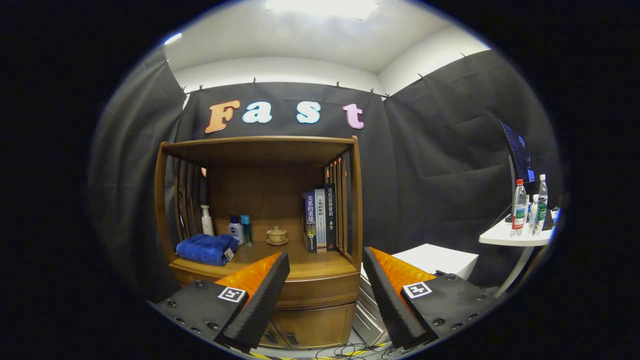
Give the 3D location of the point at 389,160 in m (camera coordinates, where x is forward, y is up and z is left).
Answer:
(1.358, 0.263, -0.571)

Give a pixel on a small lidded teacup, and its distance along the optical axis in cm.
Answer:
[276,235], 62.8 cm

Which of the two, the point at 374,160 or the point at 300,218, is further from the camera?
the point at 374,160

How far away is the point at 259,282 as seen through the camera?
0.087 meters

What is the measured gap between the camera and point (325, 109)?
1.305 metres

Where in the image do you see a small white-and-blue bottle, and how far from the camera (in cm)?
(235,230), 58.9 cm

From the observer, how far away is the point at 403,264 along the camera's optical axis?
100 millimetres

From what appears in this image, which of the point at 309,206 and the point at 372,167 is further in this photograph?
the point at 372,167

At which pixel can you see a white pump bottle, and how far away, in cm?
(207,220), 54.2 cm

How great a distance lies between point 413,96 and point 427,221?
1281mm

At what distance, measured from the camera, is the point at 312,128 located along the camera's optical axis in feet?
4.089

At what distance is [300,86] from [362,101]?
0.646m

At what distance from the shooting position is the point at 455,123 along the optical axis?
81.4 cm

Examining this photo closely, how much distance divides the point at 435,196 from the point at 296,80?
1813 millimetres

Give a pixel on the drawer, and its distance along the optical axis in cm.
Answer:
[317,290], 36.4 cm

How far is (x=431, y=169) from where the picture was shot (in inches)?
42.04

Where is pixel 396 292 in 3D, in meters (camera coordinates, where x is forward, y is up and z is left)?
(0.067, -0.069, -0.041)

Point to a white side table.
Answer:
(515, 235)

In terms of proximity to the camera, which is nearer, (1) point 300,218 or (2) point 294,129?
(1) point 300,218

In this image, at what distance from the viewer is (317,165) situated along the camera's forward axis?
743mm

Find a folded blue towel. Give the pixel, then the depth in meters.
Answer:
(206, 248), 0.369 meters

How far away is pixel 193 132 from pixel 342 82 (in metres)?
1.662

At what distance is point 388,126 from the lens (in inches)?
56.23
